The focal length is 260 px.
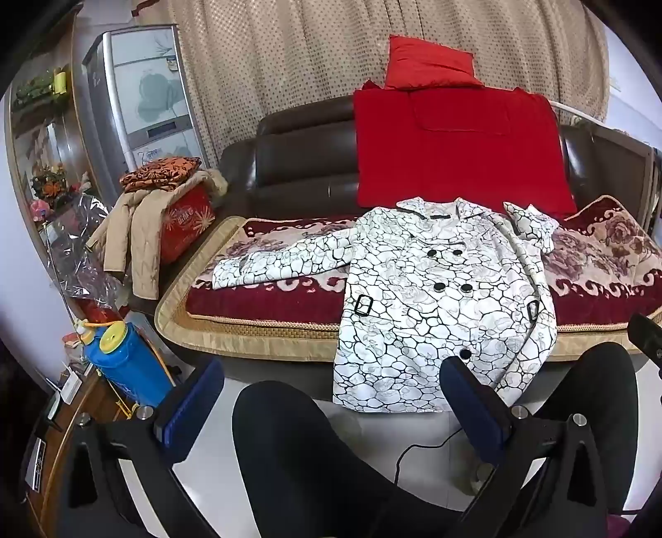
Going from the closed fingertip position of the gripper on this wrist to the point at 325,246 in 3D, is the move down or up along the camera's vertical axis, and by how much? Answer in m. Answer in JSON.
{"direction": "up", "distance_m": 0.123}

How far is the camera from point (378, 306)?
0.453m

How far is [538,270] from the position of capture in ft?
1.281

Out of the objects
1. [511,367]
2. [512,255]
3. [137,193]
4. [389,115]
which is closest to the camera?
[511,367]

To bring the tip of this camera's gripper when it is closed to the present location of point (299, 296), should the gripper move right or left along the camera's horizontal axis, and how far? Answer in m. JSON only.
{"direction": "left", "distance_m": 0.068}

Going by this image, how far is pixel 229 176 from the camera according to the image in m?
1.108

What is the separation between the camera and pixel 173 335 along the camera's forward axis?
0.597 m

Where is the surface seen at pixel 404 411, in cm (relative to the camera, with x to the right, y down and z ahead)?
(16.7, 29.2, 51.6)

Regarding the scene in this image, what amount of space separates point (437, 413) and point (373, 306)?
1.505ft

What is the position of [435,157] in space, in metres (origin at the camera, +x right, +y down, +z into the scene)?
(0.370, -0.449, 0.769)

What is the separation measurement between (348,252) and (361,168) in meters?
0.435

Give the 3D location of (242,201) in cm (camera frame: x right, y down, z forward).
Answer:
(-38.5, -36.0, 101.9)

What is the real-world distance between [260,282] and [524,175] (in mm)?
952

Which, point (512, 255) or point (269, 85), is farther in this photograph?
point (269, 85)

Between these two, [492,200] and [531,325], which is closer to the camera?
[531,325]

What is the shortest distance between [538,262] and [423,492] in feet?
2.055

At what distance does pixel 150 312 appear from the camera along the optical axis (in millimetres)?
636

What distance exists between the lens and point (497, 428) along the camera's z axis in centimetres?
6.2

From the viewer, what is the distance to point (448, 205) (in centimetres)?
72.3

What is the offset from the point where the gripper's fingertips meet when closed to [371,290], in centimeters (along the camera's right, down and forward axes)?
(7.6, -2.4, 34.6)

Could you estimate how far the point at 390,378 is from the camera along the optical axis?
0.474 m

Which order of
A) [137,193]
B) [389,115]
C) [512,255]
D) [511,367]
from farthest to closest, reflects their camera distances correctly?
[389,115] > [137,193] > [512,255] > [511,367]

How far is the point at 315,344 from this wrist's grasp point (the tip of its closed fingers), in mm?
393

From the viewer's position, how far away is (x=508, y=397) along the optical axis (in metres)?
0.344

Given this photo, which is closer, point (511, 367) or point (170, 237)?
point (511, 367)

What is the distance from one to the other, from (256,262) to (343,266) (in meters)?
0.225

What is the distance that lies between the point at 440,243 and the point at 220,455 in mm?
929
